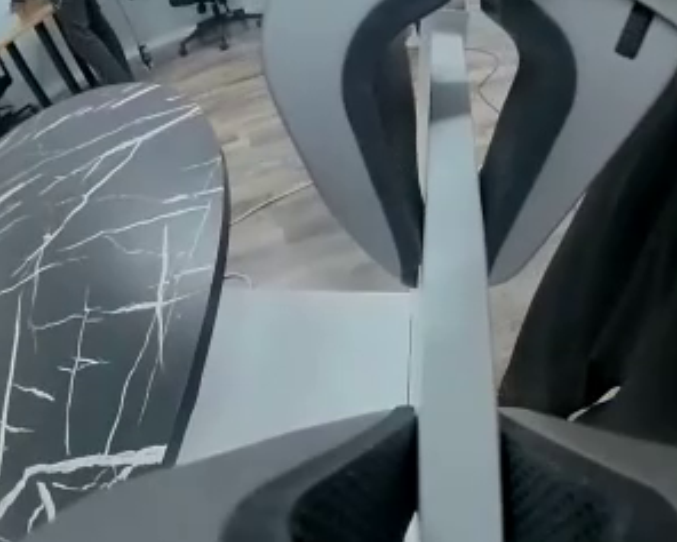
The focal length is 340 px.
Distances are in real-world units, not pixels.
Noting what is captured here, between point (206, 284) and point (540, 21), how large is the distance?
263mm

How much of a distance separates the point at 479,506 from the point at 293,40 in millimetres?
118

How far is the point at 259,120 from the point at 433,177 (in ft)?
5.527

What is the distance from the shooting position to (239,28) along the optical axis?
7.633 feet

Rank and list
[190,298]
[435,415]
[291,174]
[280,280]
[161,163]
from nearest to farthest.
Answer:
1. [435,415]
2. [190,298]
3. [161,163]
4. [280,280]
5. [291,174]

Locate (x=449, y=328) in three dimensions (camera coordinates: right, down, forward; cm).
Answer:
(2.6, 1.4, 8.0)

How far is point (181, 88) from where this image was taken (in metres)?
1.978

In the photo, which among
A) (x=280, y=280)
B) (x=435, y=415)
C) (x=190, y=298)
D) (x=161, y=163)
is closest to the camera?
(x=435, y=415)

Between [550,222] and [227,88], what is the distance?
7.006ft

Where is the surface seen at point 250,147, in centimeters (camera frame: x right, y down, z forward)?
(-40.0, -52.9, 149.0)

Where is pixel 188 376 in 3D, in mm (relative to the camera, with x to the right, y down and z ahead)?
(-102, 70, 233)

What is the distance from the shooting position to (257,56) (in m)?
1.987

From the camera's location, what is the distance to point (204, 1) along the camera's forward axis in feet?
6.650

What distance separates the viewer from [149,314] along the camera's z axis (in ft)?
0.871

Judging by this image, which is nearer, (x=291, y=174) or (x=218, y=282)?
(x=218, y=282)

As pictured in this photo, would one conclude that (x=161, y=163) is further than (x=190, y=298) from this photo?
Yes

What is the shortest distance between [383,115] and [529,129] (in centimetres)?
4.6

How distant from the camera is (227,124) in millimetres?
1629

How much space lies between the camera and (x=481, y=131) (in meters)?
1.264

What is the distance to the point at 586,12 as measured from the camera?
0.057 meters

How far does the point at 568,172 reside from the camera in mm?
86

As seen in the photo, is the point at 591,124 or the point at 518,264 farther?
the point at 518,264

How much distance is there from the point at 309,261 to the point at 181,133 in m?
0.751
